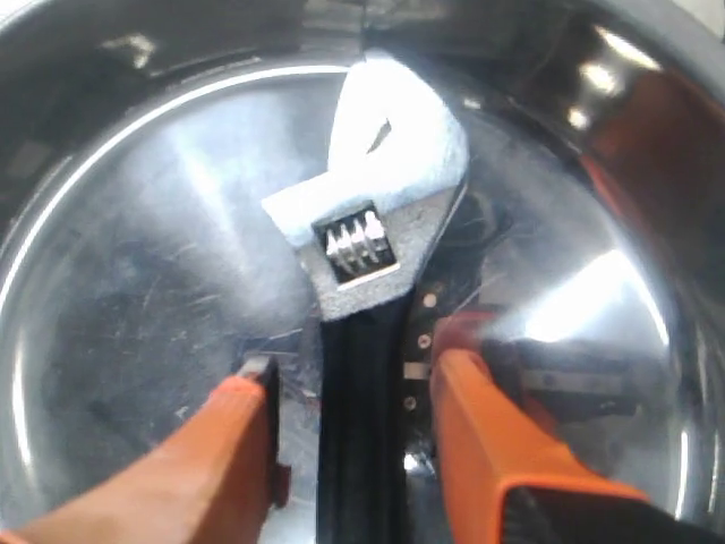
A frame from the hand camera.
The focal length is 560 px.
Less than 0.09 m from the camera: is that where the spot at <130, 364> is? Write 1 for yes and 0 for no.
0
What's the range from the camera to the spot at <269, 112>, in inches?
It's 5.7 in away.
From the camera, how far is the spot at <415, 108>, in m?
Around 0.112 m.
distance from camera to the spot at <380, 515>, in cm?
Depth: 11.7 cm.
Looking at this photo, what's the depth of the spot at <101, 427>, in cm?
Looks like 15.6 cm.
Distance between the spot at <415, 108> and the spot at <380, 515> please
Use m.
Looks like 0.084 m.
